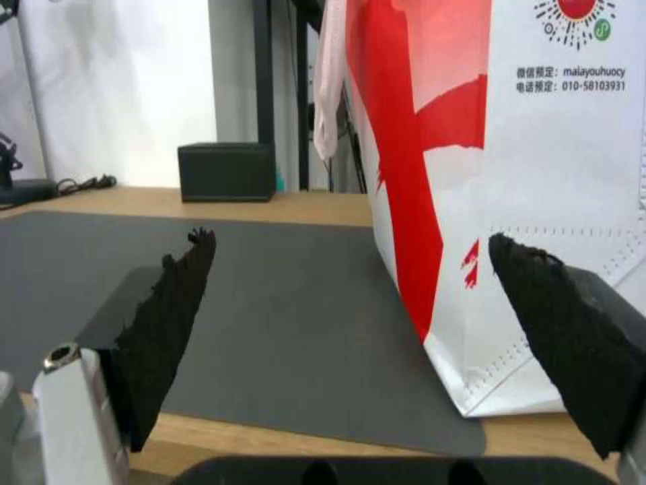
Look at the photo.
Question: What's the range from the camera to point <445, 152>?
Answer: approx. 0.201 meters

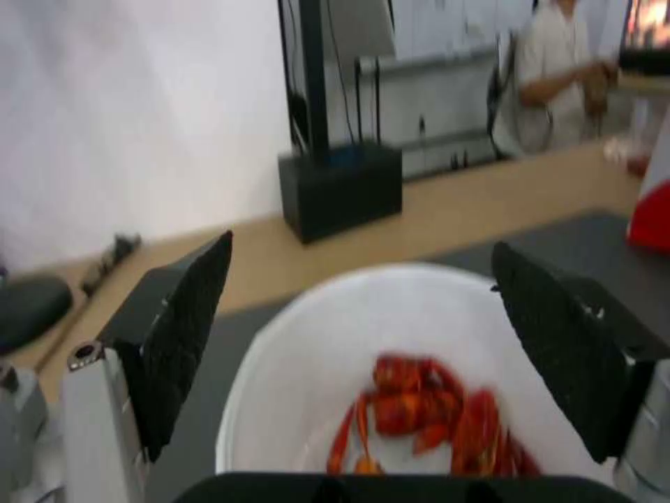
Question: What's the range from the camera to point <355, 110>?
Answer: approx. 2.920 meters

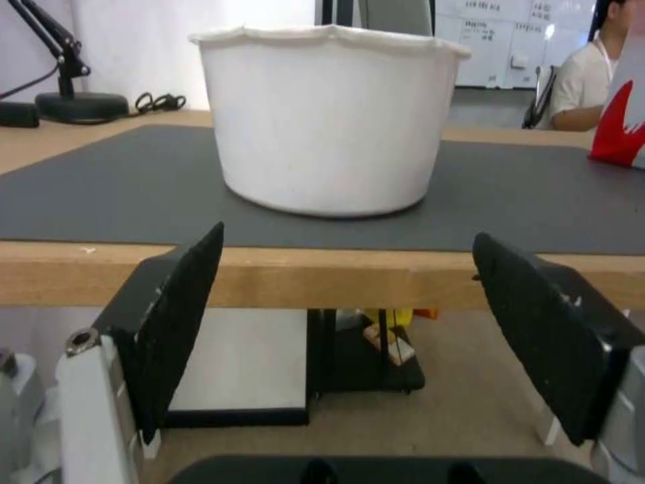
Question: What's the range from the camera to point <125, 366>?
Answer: approx. 0.082 meters

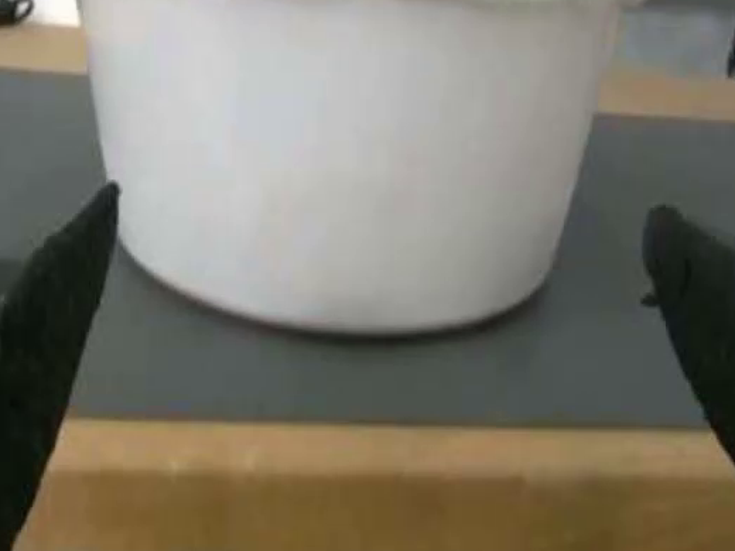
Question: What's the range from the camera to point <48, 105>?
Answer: approx. 0.448 meters

